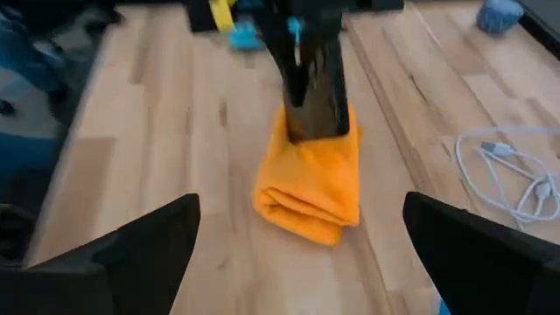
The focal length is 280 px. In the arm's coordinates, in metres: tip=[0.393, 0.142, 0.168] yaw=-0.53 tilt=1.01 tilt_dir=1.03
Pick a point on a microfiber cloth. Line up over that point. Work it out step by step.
Microfiber cloth: pixel (306, 187)
Going straight down, the gripper lands at: (287, 300)
Error right in the picture ≈ 0.018 m
Error up in the picture ≈ 0.094 m
Picture right, in the arm's axes = (cos(yaw), sin(yaw)) = (cos(-0.53), sin(-0.53)) = (0.863, -0.506)
Picture up, in the arm's axes = (-sin(yaw), cos(yaw)) = (0.506, 0.863)
Move = error right × picture right + error up × picture up = 0.018 × (0.863, -0.506) + 0.094 × (0.506, 0.863) = (0.063, 0.072) m
Goal = tip + move = (0.393, 0.142) + (0.063, 0.072) = (0.456, 0.214) m
Distance to move = √(0.063² + 0.072²) = 0.096 m
Already lined up (within 0.02 m)? 0.096 ≥ 0.02, so no
